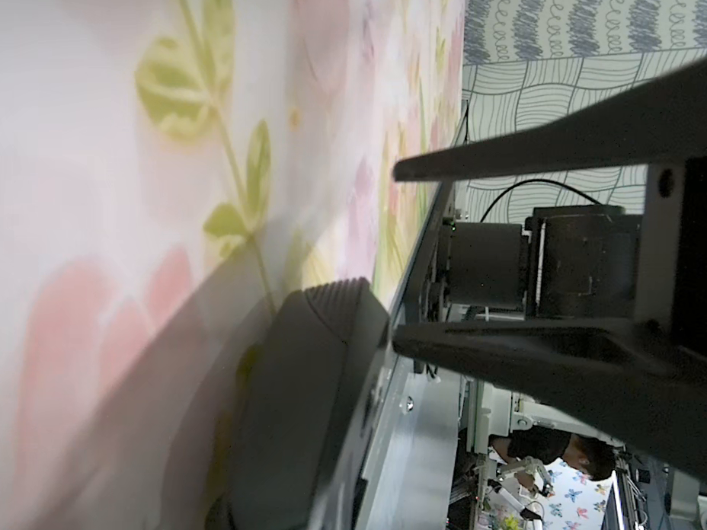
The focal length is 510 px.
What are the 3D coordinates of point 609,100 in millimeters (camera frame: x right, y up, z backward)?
(50, 31, -115)

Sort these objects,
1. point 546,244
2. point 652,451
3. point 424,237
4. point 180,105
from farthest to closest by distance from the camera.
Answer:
point 424,237
point 546,244
point 652,451
point 180,105

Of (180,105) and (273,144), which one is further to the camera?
(273,144)

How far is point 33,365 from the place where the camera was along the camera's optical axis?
0.07 meters

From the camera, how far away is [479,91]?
27.47 inches

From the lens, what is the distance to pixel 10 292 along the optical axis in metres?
0.06

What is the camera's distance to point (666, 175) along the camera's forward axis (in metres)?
0.16

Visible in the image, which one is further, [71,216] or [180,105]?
[180,105]

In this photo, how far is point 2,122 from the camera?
0.193 feet

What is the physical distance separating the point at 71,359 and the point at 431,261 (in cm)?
32.8

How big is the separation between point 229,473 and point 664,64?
2.295ft

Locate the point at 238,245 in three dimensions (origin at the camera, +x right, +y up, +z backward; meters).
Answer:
(-0.029, 0.004, -0.122)

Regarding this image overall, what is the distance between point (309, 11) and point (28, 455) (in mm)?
135

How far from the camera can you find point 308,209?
16.7 cm

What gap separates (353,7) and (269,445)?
0.17m

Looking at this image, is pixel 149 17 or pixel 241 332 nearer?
pixel 149 17

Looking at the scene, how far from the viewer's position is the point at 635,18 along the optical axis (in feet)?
2.04

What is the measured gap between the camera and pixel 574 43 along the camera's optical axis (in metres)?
0.65

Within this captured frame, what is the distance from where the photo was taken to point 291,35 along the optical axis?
0.14 metres

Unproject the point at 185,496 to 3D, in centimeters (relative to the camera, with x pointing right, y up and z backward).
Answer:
(-3.7, -4.7, -10.6)

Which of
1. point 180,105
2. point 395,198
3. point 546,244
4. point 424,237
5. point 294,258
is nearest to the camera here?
point 180,105

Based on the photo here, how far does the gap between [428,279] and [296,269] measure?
234 mm

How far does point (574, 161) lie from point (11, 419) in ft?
0.38
